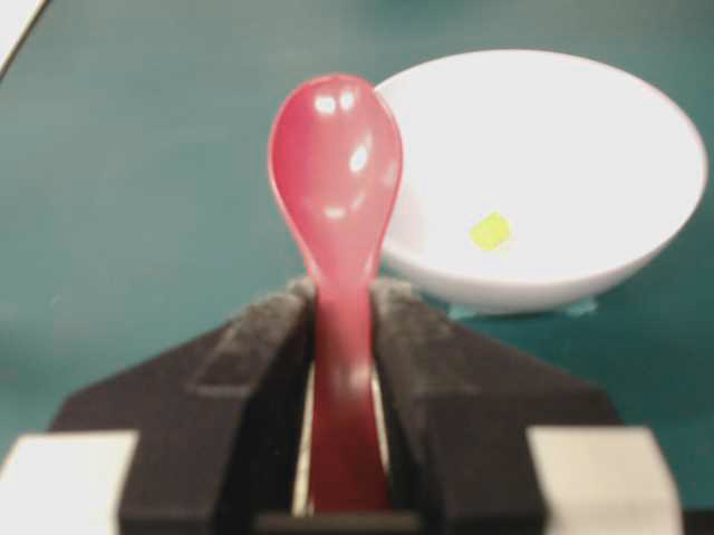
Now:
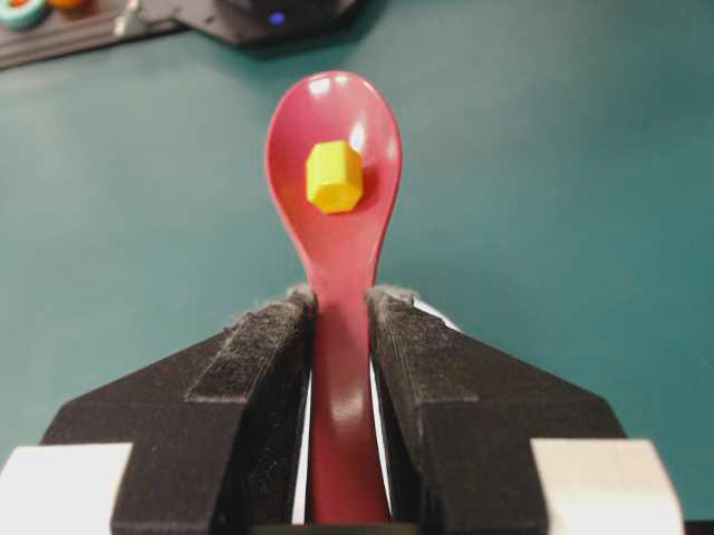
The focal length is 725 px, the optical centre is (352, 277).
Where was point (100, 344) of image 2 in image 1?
[194, 149]
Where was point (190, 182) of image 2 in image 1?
[306, 35]
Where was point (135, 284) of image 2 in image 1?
[239, 106]
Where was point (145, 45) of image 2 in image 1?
out of view
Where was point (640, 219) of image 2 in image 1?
out of view
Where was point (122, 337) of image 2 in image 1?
[219, 145]
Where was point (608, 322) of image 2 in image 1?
out of view
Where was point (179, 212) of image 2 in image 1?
[292, 55]
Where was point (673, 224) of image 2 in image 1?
out of view
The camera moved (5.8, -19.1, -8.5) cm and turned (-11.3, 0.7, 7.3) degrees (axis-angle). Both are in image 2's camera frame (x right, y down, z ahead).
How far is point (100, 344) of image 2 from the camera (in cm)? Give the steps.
Match in image 1: (194, 149)
Lens distortion: small
Corrected for the turn = (194, 149) rotated by (11.3, -0.7, -7.3) degrees = (151, 18)
Disparity in y = 18 - 344 = -326 px
Pixels from centre = 18 - 277 = -259 px
Depth = (focal length * move down - pixels from centre * move ahead) / disparity = (725 * (-19.1) - (-259) * (-8.5)) / (-326) = (-13847.5 - 2201.5) / (-326) = -16049 / (-326) = 49.2 cm
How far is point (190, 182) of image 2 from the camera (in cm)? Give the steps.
Match in image 1: (306, 35)
Lens distortion: small
Corrected for the turn = (306, 35) rotated by (11.3, -0.7, -7.3) degrees = (250, -128)
Disparity in y = -128 - 182 = -310 px
Pixels from centre = -128 - 277 = -405 px
Depth = (focal length * move down - pixels from centre * move ahead) / disparity = (725 * (-19.1) - (-405) * (-8.5)) / (-310) = (-13847.5 - 3442.5) / (-310) = -17290 / (-310) = 55.8 cm
